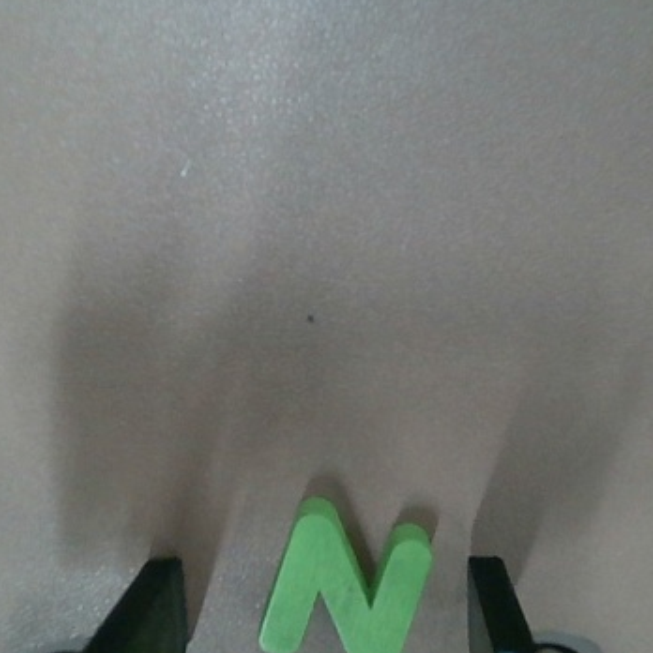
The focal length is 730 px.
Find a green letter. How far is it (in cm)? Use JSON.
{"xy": [319, 563], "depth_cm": 14.7}
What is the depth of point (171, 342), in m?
0.146
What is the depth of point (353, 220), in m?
0.146
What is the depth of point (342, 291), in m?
0.147
